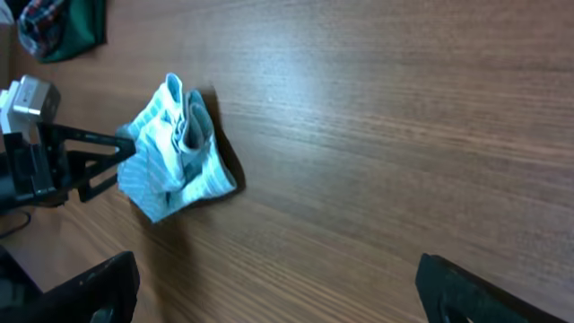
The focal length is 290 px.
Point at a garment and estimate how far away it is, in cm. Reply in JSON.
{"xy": [174, 174], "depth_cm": 29.5}
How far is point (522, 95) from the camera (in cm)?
16.7
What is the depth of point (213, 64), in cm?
30.4
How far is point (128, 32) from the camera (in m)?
0.391
